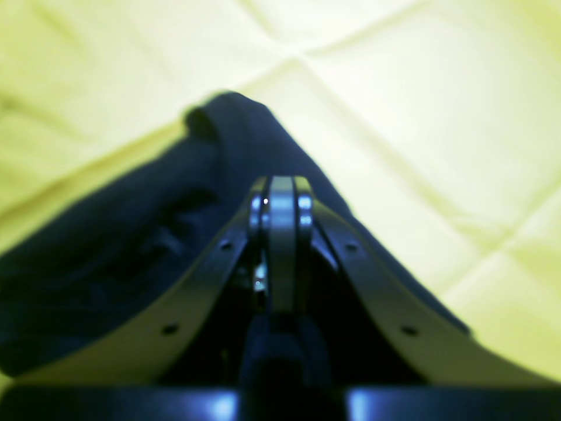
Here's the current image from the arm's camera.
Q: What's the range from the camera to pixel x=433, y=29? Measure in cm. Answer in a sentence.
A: The camera's distance to pixel x=433, y=29 comes out to 33.9 centimetres.
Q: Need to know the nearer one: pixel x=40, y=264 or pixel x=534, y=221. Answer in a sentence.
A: For pixel x=40, y=264 versus pixel x=534, y=221, closer to the camera is pixel x=40, y=264.
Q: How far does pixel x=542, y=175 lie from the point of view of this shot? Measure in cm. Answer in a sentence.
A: The estimated depth of pixel x=542, y=175 from the camera is 28.5 centimetres.
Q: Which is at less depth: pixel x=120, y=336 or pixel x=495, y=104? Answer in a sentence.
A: Of pixel x=120, y=336 and pixel x=495, y=104, nearest the camera position is pixel x=120, y=336.
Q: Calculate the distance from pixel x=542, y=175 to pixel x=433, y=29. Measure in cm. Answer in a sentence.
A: A string stretched from pixel x=542, y=175 to pixel x=433, y=29 would measure 18.6 centimetres.
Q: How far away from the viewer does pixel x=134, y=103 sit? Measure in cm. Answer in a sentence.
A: Pixel x=134, y=103 sits 28.2 centimetres from the camera.
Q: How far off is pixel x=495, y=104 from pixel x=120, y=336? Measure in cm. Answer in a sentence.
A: Taking depth into account, pixel x=120, y=336 and pixel x=495, y=104 are 37.2 centimetres apart.
